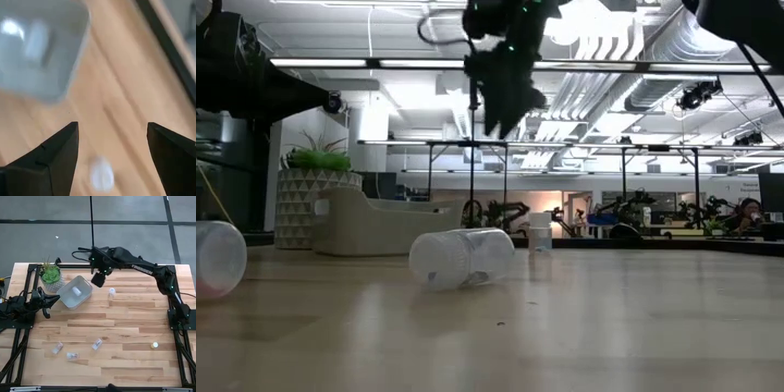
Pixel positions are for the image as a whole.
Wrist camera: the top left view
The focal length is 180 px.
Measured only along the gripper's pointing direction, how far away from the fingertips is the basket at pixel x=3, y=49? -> approx. 20 centimeters
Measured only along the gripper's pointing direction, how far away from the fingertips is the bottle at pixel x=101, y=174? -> approx. 14 centimeters
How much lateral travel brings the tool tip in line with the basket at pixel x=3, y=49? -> 17 centimeters to the left
